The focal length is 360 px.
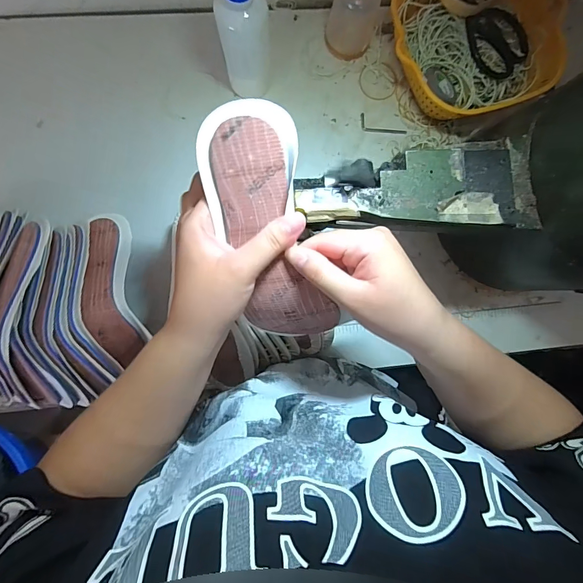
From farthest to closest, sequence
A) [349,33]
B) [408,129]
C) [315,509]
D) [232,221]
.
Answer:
[408,129] → [349,33] → [232,221] → [315,509]

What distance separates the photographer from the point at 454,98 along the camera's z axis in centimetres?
43.2

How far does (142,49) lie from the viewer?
469 mm

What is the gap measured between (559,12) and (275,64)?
368mm

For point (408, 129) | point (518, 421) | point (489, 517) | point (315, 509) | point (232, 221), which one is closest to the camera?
point (489, 517)

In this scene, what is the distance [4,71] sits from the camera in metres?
0.47

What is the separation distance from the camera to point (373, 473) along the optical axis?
0.775 ft

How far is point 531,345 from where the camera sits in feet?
1.62

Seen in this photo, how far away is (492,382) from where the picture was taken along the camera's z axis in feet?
0.93

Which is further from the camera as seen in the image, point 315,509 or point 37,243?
point 37,243

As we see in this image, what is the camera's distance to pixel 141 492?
0.937 ft

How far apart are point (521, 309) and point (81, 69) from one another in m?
0.70

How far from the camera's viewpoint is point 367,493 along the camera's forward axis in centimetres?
23.0

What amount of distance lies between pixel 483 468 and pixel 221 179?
262 mm

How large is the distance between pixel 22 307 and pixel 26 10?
0.38 metres

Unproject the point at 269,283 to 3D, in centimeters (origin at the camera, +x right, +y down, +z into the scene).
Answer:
(-1.6, -0.8, 28.4)

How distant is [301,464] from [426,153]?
0.895ft

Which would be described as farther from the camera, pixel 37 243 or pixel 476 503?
pixel 37 243

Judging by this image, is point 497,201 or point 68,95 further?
point 68,95

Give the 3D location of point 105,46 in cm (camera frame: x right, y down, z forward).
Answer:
(-25.2, -33.4, 46.8)

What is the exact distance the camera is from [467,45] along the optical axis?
0.42 m

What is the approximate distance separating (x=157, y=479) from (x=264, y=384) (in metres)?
0.11

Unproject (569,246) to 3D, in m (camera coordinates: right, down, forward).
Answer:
(0.245, -0.040, 0.297)
